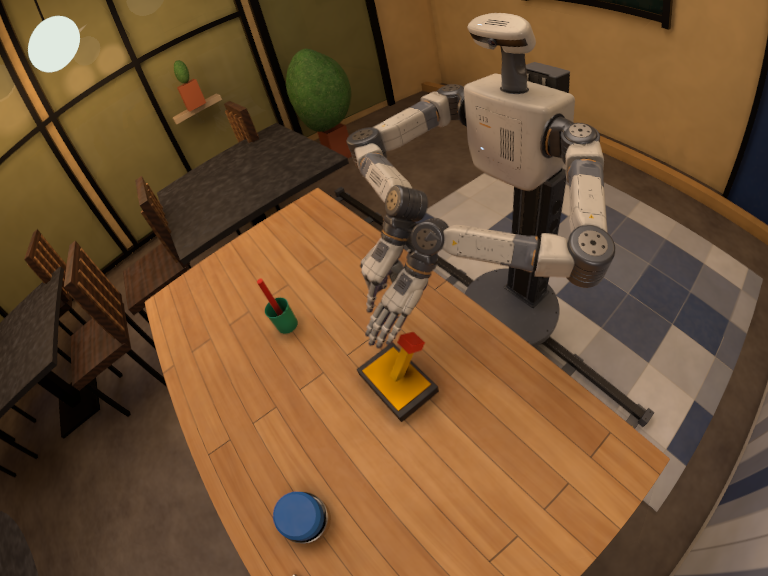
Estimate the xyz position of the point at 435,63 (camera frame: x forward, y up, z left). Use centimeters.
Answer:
(404.8, 277.7, -63.7)

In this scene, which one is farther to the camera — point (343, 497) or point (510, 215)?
point (510, 215)

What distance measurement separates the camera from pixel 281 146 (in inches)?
85.66

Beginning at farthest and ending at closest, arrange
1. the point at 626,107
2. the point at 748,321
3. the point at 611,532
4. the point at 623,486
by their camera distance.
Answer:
the point at 626,107
the point at 748,321
the point at 623,486
the point at 611,532

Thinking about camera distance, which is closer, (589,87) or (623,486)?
(623,486)

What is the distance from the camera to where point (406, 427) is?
0.84m

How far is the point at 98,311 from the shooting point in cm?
145.7

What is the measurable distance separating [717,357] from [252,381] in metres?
2.19

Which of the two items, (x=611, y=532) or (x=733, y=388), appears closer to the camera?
(x=611, y=532)

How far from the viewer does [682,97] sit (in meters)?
2.04

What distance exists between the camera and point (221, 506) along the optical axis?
2.523ft

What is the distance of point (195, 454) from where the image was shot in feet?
2.87

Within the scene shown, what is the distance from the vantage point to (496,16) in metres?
0.72

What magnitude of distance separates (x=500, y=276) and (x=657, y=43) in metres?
2.44

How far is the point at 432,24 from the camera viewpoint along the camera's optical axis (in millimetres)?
3679

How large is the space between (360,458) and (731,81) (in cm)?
331.5

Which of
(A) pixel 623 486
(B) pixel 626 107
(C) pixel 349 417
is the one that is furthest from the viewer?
(B) pixel 626 107

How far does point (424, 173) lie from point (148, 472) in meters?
2.85

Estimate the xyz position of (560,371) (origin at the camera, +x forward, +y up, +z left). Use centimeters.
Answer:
(85.2, -20.9, -44.1)

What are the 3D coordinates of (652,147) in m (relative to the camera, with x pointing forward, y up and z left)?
(2.565, 1.242, -2.373)

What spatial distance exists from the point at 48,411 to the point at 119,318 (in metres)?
1.50

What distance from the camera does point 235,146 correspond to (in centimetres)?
237.1

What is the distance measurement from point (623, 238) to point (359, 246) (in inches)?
71.70
